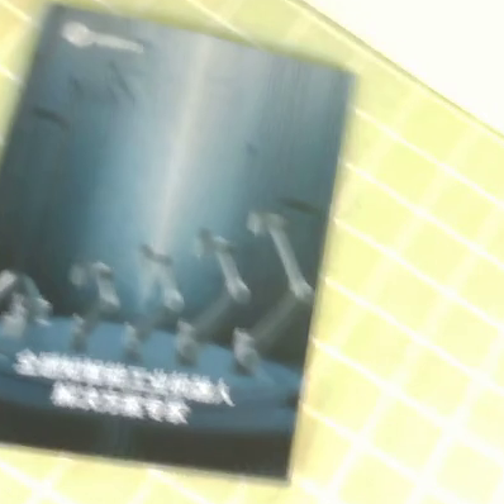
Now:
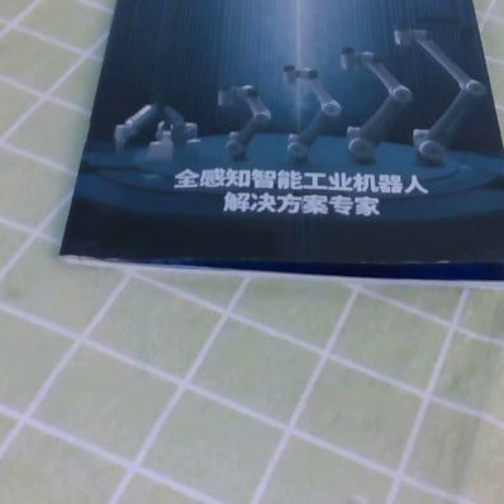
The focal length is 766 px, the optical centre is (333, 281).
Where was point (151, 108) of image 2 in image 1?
[10, 276]
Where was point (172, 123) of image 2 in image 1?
[28, 297]
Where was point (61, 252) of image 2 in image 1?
out of view
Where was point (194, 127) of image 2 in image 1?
[46, 305]
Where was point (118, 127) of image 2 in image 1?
out of view
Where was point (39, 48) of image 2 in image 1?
out of view
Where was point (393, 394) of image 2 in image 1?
out of view
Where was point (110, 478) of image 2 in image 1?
out of view
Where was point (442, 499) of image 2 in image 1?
out of view
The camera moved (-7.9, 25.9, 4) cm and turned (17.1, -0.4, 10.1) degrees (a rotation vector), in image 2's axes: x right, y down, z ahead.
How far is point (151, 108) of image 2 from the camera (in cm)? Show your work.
Same point in image 1: (10, 276)
Lens distortion: small
With the camera's turn undone = (10, 276) rotated by (-17.1, 0.4, -10.1) degrees = (24, 571)
Parallax in y = 571 - 108 = 463 px
Pixels from centre = 571 - 281 = 290 px
Depth = (focal length * move down - pixels from centre * move ahead) / parallax = (766 * 25.9 - 290 * 4) / 463 = (19839.4 - 1160) / 463 = 18679.4 / 463 = 40.3 cm
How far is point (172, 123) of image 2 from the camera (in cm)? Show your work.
Same point in image 1: (28, 297)
Lens distortion: small
With the camera's turn undone = (28, 297) rotated by (-17.1, 0.4, -10.1) degrees = (44, 591)
Parallax in y = 591 - 123 = 468 px
Pixels from centre = 591 - 281 = 310 px
Depth = (focal length * move down - pixels from centre * move ahead) / parallax = (766 * 25.9 - 310 * 4) / 468 = (19839.4 - 1240) / 468 = 18599.4 / 468 = 39.7 cm
